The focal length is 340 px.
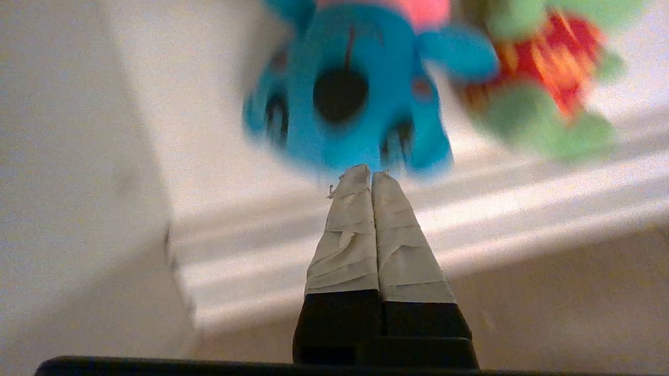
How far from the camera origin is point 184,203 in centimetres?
32.7

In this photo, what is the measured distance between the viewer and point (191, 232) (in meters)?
0.34

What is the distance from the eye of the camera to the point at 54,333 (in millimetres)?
176

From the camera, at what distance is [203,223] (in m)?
0.34

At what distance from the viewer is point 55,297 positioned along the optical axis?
176 millimetres
